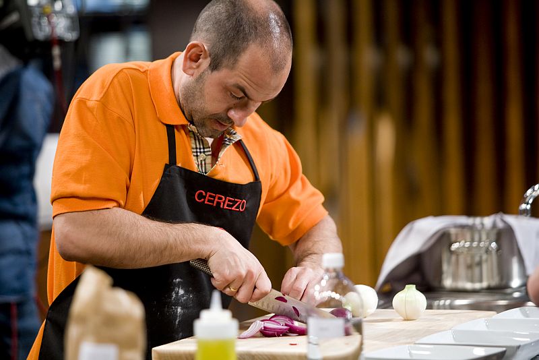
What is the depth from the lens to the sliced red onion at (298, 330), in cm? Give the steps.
Edges: (288, 329), (307, 331)
Physical size parallel to the image plane ≈ 3.5 cm
Apparent size = √((307 − 288)² + (331 − 329)²) = 19 px
Focal length ≈ 1820 px
Depth = focal length × physical size / apparent size = 1820 × 3.5 / 19 = 335.3 cm
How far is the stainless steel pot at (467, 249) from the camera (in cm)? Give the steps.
Edges: (422, 260), (523, 260)
Physical size parallel to the image plane ≈ 22.2 cm
Apparent size = 523 − 422 = 101 px
Depth = focal length × physical size / apparent size = 1820 × 22.2 / 101 = 400.0 cm
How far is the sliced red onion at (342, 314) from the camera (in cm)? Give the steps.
Edges: (329, 311), (352, 316)
Physical size parallel to the image plane ≈ 4.0 cm
Apparent size = √((352 − 329)² + (316 − 311)²) = 24 px
Depth = focal length × physical size / apparent size = 1820 × 4.0 / 24 = 303.3 cm
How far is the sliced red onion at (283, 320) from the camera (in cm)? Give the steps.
Edges: (270, 317), (294, 323)
Physical size parallel to the image plane ≈ 4.6 cm
Apparent size = √((294 − 270)² + (323 − 317)²) = 25 px
Depth = focal length × physical size / apparent size = 1820 × 4.6 / 25 = 334.9 cm
